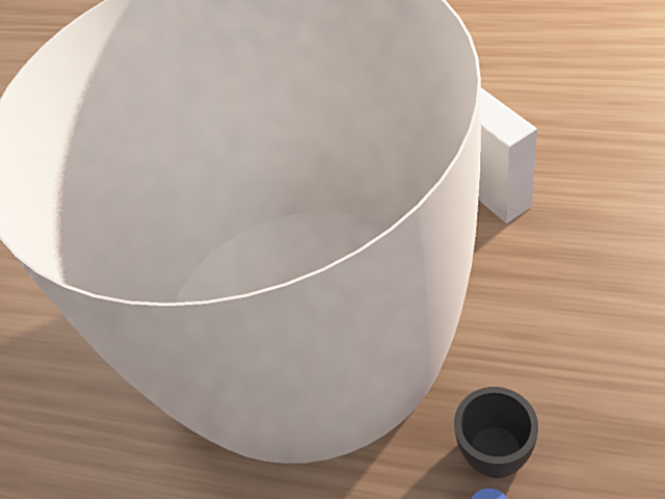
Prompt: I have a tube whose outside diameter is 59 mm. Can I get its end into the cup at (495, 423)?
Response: no

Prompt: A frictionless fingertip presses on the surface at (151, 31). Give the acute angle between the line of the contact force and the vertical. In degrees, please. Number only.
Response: 89

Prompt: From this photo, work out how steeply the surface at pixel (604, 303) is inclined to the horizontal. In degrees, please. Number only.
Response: 0

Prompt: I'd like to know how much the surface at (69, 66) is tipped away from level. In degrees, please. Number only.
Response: 90

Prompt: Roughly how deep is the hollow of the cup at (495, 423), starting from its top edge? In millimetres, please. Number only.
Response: 36

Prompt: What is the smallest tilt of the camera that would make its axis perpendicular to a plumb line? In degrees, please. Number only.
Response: 51

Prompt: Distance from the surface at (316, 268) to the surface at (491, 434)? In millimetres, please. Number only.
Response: 180

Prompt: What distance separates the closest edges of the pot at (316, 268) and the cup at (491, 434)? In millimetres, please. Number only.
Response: 24

